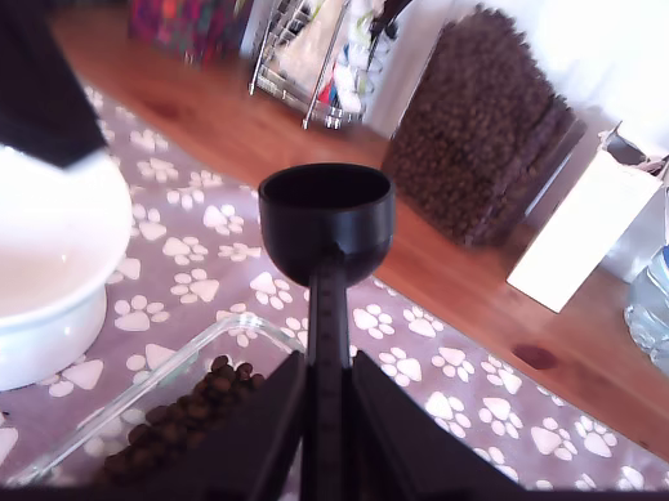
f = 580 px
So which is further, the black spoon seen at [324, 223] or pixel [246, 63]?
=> Looks like pixel [246, 63].
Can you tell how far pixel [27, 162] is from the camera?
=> 31.6cm, roughly.
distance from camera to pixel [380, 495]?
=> The depth is 9.3cm.
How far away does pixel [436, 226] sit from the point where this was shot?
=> 57.3cm or so.
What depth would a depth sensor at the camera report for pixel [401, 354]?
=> That's 41.3cm.
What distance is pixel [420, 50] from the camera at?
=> Approximately 61.7cm.
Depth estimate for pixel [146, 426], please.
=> About 25.2cm from the camera.
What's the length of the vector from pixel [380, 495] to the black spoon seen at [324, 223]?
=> Just about 9.2cm.
